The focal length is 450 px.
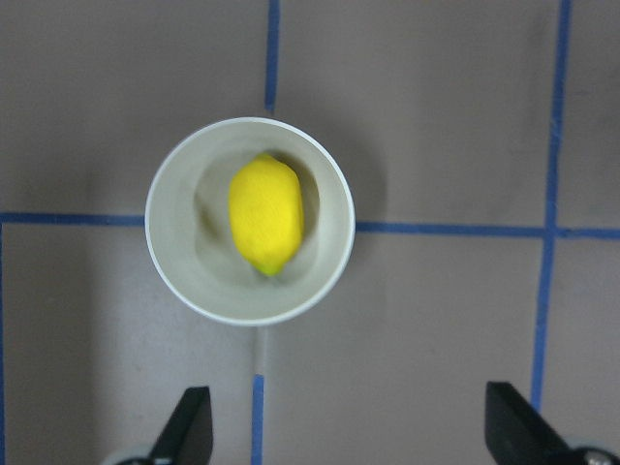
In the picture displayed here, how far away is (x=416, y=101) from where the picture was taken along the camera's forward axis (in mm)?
374

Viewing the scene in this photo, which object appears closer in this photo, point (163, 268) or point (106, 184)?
point (163, 268)

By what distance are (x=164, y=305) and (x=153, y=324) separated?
0.02m

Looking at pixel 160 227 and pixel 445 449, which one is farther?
pixel 445 449

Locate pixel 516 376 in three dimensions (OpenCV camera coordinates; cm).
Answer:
(17.4, 12.7, 38.7)

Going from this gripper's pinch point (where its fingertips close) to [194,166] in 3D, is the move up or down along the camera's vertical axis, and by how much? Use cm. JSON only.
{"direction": "up", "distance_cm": 10.8}

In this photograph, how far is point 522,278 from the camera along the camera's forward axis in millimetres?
381

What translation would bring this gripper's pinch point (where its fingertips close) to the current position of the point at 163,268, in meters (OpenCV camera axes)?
(-0.121, -0.031, 0.165)

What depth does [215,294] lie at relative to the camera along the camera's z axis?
0.35 m

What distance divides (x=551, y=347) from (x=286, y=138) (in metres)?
0.29

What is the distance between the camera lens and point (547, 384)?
15.23 inches

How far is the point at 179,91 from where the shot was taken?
0.38 meters

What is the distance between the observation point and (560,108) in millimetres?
371

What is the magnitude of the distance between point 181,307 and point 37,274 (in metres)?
0.13

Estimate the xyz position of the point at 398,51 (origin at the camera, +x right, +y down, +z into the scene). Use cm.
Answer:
(6.9, -14.7, 37.1)

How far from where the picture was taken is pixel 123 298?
0.39 meters

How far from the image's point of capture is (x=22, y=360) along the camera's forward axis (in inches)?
15.73

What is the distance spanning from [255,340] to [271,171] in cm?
15.3

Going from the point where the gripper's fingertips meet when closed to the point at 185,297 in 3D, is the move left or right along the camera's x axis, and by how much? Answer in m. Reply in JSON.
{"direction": "left", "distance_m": 0.106}

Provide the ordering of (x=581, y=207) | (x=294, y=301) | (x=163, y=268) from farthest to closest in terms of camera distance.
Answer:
(x=581, y=207)
(x=294, y=301)
(x=163, y=268)

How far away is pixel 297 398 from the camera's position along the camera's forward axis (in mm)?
395

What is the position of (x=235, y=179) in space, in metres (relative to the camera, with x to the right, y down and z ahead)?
(-0.061, -0.038, 0.342)

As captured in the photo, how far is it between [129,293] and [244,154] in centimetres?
16.1

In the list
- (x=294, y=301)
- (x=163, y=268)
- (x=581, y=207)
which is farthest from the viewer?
(x=581, y=207)

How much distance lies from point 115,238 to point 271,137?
17.1 cm

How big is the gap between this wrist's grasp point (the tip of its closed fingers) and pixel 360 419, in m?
0.26
